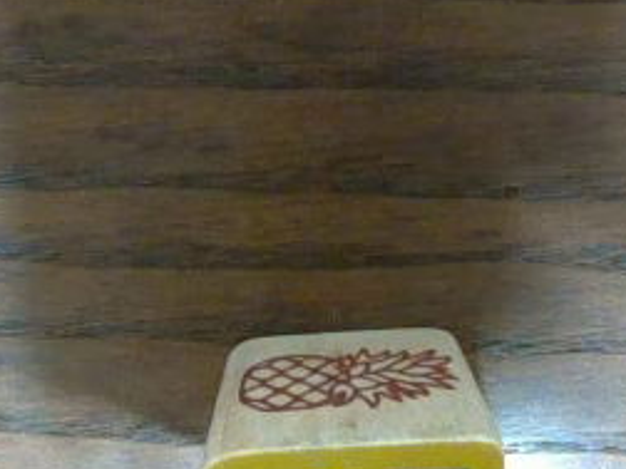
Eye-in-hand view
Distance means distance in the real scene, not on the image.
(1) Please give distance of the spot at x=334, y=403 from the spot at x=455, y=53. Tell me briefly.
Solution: I get 4.4 centimeters.
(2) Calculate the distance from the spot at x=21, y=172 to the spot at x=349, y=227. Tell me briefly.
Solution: I get 4.1 centimeters.
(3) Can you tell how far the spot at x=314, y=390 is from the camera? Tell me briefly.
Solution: It's about 8.9 centimeters away.
